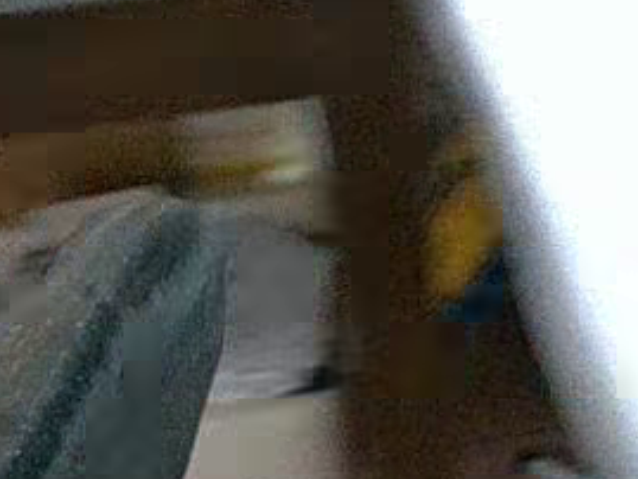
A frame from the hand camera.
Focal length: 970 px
The depth gap between the surface at (608, 430) and the farther surface at (503, 74) is 105 millimetres.
The depth gap between the surface at (107, 470) and the farther surface at (262, 183) is 1027 millimetres.
The depth gap between the surface at (200, 299) and the farther surface at (262, 437) is 861 millimetres.
The range from the camera to the surface at (311, 371) is 906 millimetres.
The estimated distance from the surface at (311, 371) to the surface at (503, 74) is 620 millimetres.
The surface at (200, 299) lies at a distance from the surface at (262, 183) of about 1009 millimetres.
